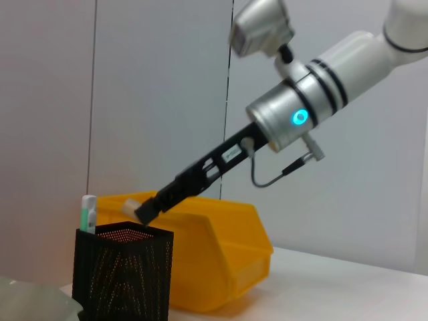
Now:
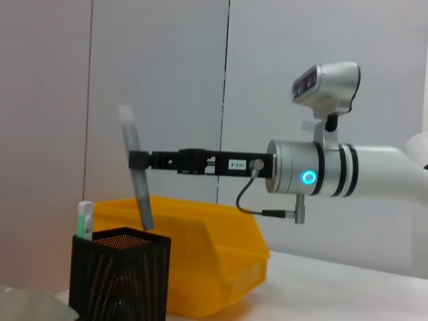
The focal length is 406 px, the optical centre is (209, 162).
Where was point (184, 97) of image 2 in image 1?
[187, 93]
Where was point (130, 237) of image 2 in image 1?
[132, 231]
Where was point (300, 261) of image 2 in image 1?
[304, 257]
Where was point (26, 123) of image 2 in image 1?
[30, 117]
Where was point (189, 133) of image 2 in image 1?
[193, 129]
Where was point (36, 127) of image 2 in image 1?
[40, 121]
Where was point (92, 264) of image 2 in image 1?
[95, 257]
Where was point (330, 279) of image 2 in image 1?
[333, 275]
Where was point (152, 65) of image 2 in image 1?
[156, 60]
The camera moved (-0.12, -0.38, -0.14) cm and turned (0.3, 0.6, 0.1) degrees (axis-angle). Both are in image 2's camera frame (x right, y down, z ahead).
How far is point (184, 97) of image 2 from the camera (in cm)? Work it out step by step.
Same point in image 1: (187, 93)
Lens distortion: small
Corrected for the turn = (187, 93) rotated by (-0.3, -0.6, -0.1) degrees = (183, 95)
Parallax in y = 95 - 97 = -2 px, too small to triangulate
Depth ≈ 77.5 cm
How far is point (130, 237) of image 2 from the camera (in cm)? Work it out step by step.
Same point in image 1: (132, 231)
Lens distortion: small
Corrected for the turn = (132, 231) rotated by (-0.3, -0.6, -0.1) degrees = (128, 233)
Parallax in y = 233 - 237 = -4 px, too small to triangulate
Depth ≈ 45.3 cm
